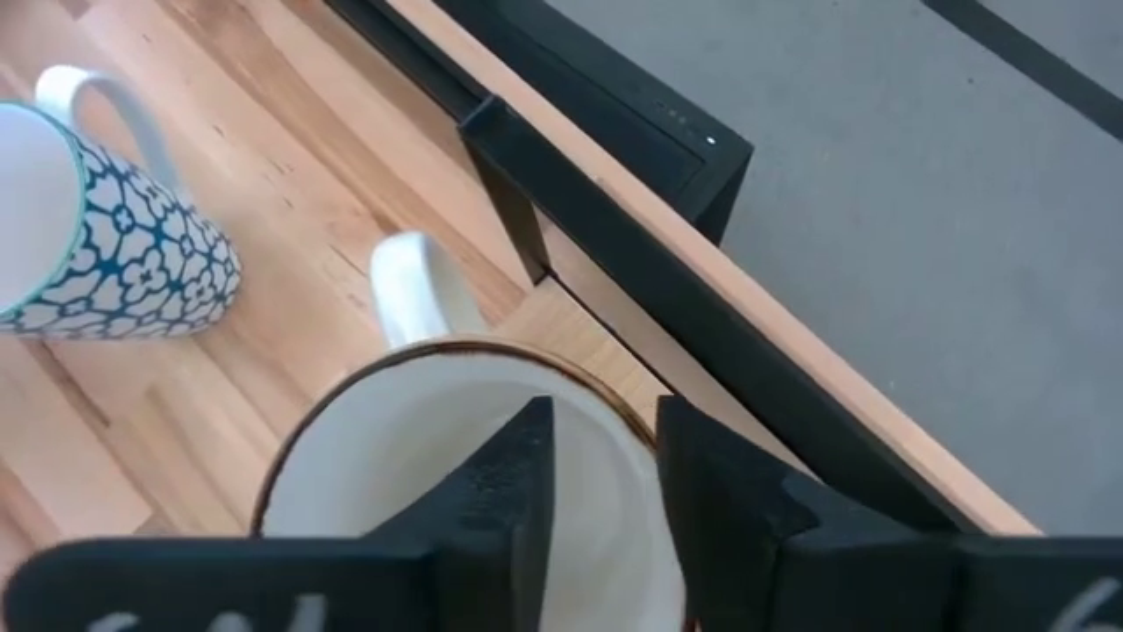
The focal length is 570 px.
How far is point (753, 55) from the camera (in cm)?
123.2
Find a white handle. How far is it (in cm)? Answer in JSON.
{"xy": [64, 79], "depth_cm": 22.1}
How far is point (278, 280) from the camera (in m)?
0.30
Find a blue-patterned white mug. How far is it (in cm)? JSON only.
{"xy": [118, 262], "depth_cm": 21.7}
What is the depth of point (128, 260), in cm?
22.1
